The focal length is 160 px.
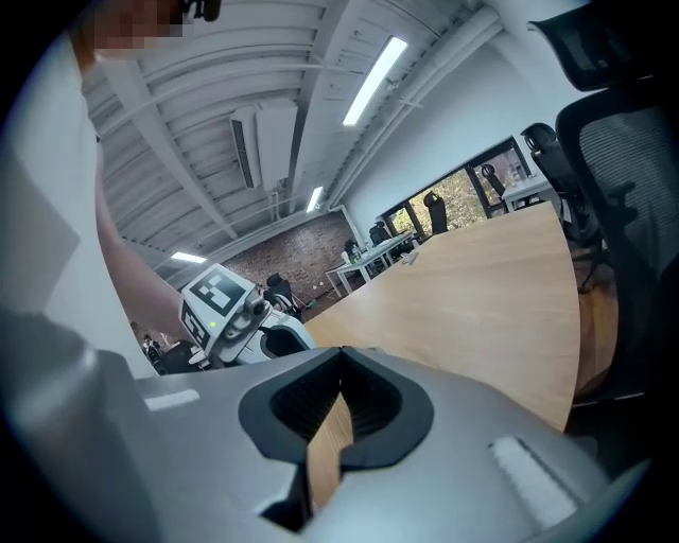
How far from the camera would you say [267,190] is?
2.556 m

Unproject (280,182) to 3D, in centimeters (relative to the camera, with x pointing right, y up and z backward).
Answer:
(-123.6, 177.4, -294.7)

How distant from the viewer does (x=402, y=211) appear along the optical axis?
141.07 inches

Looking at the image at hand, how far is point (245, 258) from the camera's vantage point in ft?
13.028

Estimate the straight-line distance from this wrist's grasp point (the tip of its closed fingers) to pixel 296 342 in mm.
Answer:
139

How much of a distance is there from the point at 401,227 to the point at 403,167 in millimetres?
1499

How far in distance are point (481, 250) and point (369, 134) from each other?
3204 millimetres

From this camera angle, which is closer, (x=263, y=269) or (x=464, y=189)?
(x=464, y=189)

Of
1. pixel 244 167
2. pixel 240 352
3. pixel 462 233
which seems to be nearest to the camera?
pixel 240 352

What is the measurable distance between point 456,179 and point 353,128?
2041 mm

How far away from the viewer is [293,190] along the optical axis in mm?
3119

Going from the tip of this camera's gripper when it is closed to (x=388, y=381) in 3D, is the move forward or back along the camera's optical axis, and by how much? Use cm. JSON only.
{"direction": "back", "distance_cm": 3.5}

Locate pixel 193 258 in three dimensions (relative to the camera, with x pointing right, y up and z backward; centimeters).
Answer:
(-301.0, 23.2, -260.4)

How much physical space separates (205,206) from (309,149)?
1.983 m

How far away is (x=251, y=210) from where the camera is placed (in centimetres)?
332.0

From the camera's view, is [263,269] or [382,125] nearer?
[382,125]

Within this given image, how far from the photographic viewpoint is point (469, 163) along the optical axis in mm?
1820

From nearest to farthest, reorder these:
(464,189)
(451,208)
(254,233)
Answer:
1. (464,189)
2. (451,208)
3. (254,233)

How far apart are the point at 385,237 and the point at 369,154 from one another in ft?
5.409

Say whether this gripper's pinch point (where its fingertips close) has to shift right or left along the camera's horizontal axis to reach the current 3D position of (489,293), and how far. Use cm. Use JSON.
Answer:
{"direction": "right", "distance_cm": 33.2}

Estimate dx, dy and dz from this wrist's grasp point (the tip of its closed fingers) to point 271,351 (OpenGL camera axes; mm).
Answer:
(-90, -60, -91)

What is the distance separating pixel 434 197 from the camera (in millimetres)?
1699

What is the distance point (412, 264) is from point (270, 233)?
423.2cm

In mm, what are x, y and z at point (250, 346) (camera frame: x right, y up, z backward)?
(-115, -98, -178)

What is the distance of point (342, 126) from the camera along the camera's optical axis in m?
2.223

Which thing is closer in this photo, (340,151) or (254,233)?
(340,151)

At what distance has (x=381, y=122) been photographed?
202.6 cm
